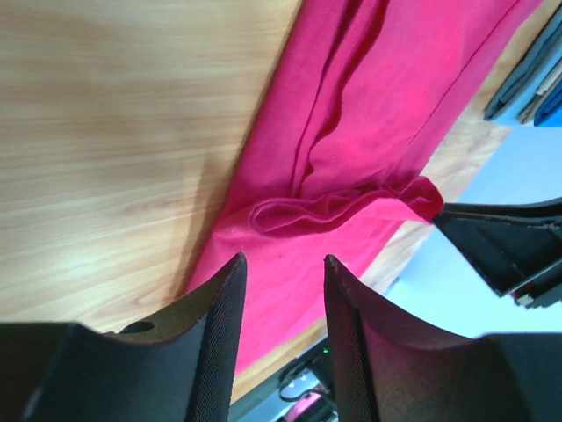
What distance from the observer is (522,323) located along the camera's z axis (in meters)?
0.684

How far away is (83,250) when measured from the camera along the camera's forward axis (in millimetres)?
136

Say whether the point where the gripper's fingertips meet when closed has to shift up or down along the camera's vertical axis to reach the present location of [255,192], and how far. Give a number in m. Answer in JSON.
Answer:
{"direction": "up", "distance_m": 0.031}

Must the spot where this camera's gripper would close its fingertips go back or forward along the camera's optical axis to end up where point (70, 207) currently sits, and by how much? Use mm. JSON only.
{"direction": "back", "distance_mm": 29}

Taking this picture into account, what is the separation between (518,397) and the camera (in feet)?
0.097

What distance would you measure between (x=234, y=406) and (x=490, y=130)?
0.556 meters

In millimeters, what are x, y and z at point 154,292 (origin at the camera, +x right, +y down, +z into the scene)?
(-73, 43, 188)

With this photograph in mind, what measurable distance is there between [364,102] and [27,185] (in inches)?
6.19

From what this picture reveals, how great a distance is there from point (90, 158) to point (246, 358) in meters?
0.269

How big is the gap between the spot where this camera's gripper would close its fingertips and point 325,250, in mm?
130

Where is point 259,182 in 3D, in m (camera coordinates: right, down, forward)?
(-0.014, -0.016, 0.175)

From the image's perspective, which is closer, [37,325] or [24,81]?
[37,325]

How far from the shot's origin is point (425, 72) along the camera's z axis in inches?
8.37

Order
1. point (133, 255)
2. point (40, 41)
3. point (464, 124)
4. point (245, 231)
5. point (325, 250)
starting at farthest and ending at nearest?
point (464, 124) > point (325, 250) > point (245, 231) > point (133, 255) > point (40, 41)

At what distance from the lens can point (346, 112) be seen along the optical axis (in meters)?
0.182

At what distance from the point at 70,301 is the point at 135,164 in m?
0.074

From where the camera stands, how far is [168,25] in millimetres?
101

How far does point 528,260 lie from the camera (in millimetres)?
262

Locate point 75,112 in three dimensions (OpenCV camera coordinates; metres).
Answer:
(-0.063, -0.030, 0.100)

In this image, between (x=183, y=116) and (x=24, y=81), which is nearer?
(x=24, y=81)

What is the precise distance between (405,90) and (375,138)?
0.034 m

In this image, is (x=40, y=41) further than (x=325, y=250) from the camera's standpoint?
No

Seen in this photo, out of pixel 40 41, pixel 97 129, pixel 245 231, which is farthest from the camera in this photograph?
pixel 245 231

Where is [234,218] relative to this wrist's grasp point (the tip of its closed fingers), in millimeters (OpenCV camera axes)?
(-25, -18, 26)

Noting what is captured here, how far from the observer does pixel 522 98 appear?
364mm

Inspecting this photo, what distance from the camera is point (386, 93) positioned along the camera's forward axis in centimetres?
19.7

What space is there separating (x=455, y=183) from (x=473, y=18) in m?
0.362
